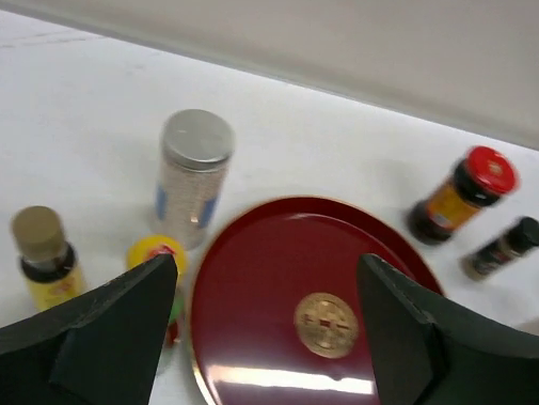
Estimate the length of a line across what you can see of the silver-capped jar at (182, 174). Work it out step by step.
True size: about 5.2 cm
Opposite edges: (161, 168), (220, 187)
Size in pixels = sqrt((220 - 161)^2 + (187 - 168)^2) = 62 px
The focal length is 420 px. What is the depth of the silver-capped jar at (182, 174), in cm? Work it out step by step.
Distance from the camera = focal length * true size / size in pixels = 420 * 5.2 / 62 = 35.2 cm
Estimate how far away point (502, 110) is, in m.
0.719
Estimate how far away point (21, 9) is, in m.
0.562
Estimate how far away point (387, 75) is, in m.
0.664
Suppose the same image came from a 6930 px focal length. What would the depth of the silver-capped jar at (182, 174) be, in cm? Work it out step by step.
Distance from the camera = focal length * true size / size in pixels = 6930 * 5.2 / 62 = 581.2 cm
